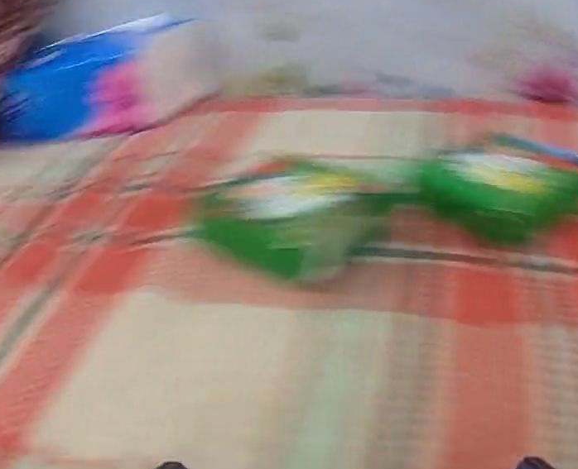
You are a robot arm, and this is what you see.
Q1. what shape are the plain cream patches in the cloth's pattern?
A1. roughly rectangular

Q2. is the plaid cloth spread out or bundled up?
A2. spread out flat

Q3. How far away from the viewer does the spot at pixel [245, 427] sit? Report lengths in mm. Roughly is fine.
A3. 172 mm.

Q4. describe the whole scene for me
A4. Two green packages with white and yellow markings sit on a red, cream and green plaid cloth. A blue, pink and whitish item is at the upper left, with a pale background behind. The whole shot is badly motion-blurred.

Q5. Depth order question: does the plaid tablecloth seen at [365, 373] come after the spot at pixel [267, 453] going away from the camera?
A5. Yep.

